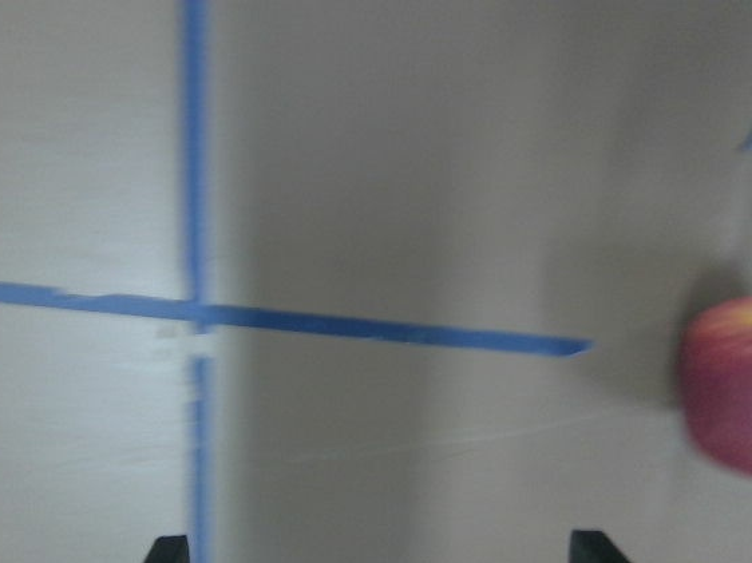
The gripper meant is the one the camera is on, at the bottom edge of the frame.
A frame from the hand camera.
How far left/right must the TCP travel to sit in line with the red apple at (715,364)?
Right: 16.7 centimetres
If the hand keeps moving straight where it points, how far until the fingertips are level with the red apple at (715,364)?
12.9 centimetres
